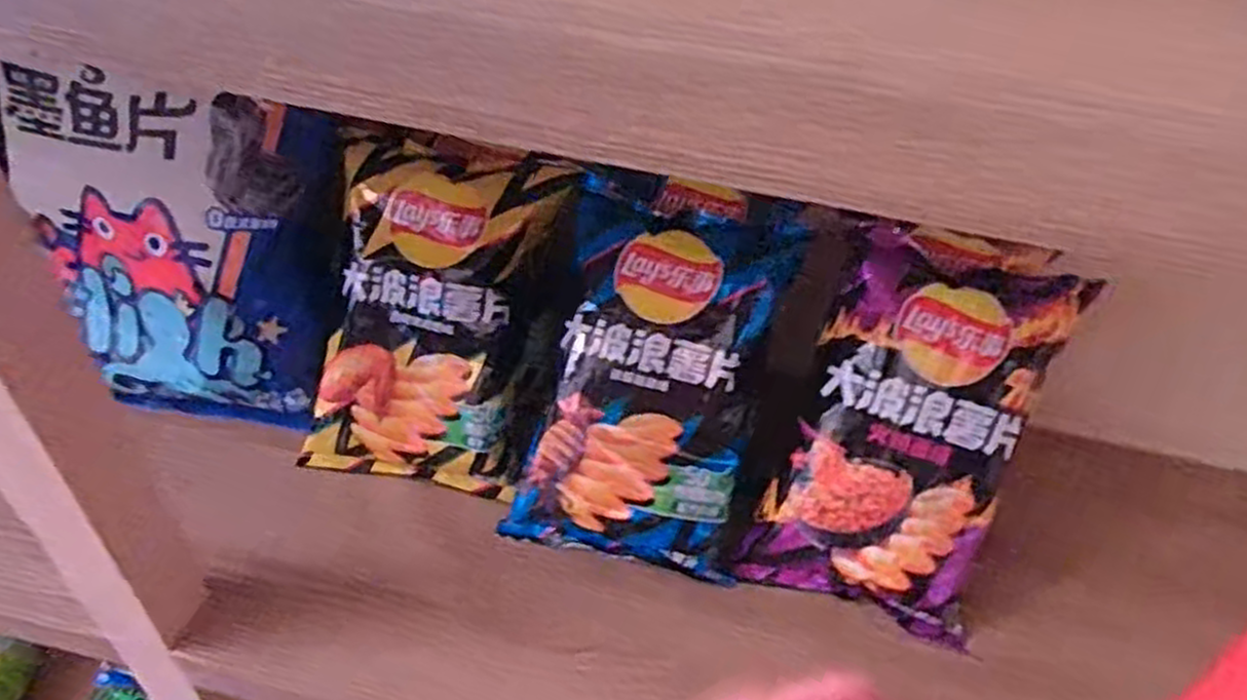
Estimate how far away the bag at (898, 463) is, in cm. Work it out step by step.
Edge pixels: (969, 236), (827, 594)
Real size: about 20.7 cm
Apparent size = sqrt((969 - 827)^2 + (594 - 236)^2) = 385 px
Focal length: about 800 px
Depth = focal length * real size / apparent size = 800 * 20.7 / 385 = 43.0 cm
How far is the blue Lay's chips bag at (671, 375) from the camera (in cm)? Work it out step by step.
Edge pixels: (684, 185), (599, 550)
Real size: about 20.5 cm
Apparent size = sqrt((684 - 599)^2 + (550 - 185)^2) = 375 px
Depth = focal length * real size / apparent size = 800 * 20.5 / 375 = 43.7 cm
